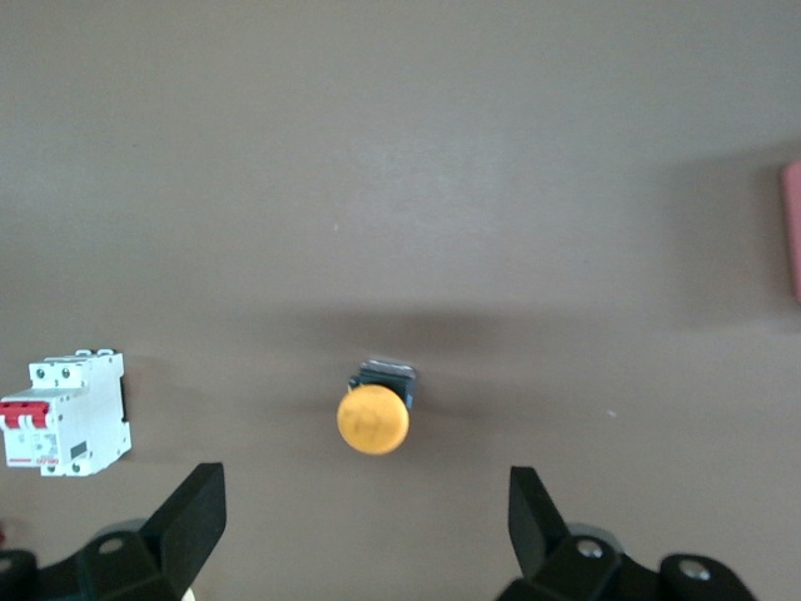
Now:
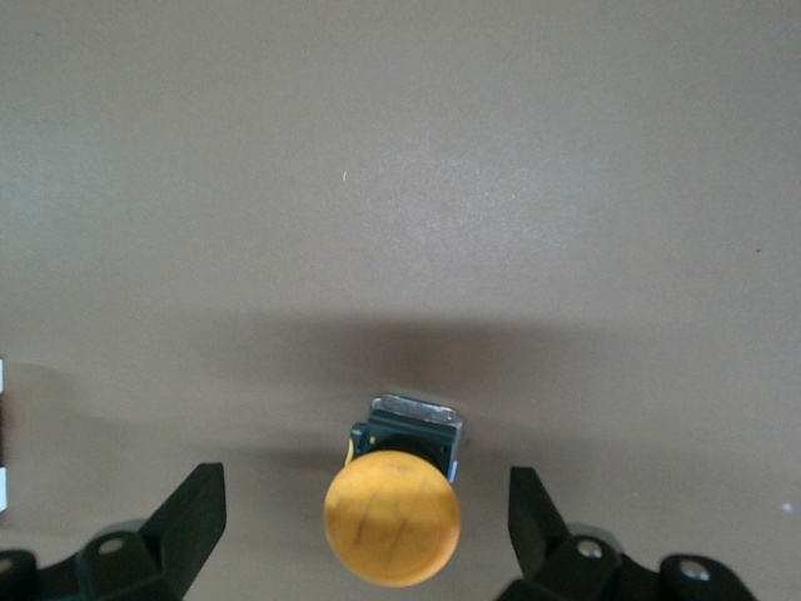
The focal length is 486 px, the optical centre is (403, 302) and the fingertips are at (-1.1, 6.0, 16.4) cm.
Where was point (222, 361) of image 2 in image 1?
[264, 345]
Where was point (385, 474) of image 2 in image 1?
[368, 396]
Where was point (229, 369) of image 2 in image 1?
[269, 350]
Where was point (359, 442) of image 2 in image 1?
[354, 385]
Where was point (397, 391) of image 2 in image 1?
[376, 357]
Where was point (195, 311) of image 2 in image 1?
[245, 314]
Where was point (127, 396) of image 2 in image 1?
[205, 372]
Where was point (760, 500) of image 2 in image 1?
[596, 410]
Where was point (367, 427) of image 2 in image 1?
[358, 378]
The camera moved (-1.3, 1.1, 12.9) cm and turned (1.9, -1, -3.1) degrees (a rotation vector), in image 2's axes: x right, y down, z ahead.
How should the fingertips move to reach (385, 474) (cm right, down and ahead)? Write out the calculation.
Match in image 1: (368, 396)
Lens distortion: small
With the camera's turn undone = (368, 396) rotated by (-1.9, 1, 3.1) degrees = (371, 411)
Parallax in y = 411 - 474 = -63 px
Pixels from centre = 411 - 302 = 109 px
Depth = (focal length * move down - pixels from centre * move ahead) / parallax = (486 * 1.1 - 109 * 12.9) / (-63) = (534.6 - 1406.1) / (-63) = -871.5 / (-63) = 13.8 cm
Right of the camera = (x - centre x) * depth / focal length = (385 - 403) * 13.8 / 486 = -0.5 cm
Down from the camera = (y - centre y) * depth / focal length = (474 - 302) * 13.8 / 486 = 4.9 cm
From the fingertips = (right, down, depth) - fingertips = (-0.5, 4.9, 13.8) - (-1.1, 6.0, 16.4) = (0.6, -1.1, -2.6) cm
Would the fingertips close on that exact spot? maybe
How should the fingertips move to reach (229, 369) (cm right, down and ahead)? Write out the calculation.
Match in image 1: (269, 350)
Lens distortion: small
With the camera's turn undone = (269, 350) rotated by (-1.9, 1, 3.1) degrees = (275, 359)
Parallax in x = 275 - 229 = 46 px
Pixels from centre = 275 - 403 = -128 px
Depth = (focal length * move right - pixels from centre * move ahead) / parallax = (486 * (-1.3) - (-128) * 12.9) / 46 = (-631.8 - (-1651.2)) / 46 = 1019.4 / 46 = 22.2 cm
Right of the camera = (x - centre x) * depth / focal length = (229 - 403) * 22.2 / 486 = -7.9 cm
Down from the camera = (y - centre y) * depth / focal length = (369 - 302) * 22.2 / 486 = 3.1 cm
From the fingertips = (right, down, depth) - fingertips = (-7.9, 3.1, 22.2) - (-1.1, 6.0, 16.4) = (-6.8, -2.9, 5.8) cm
Would the fingertips close on that exact spot? no
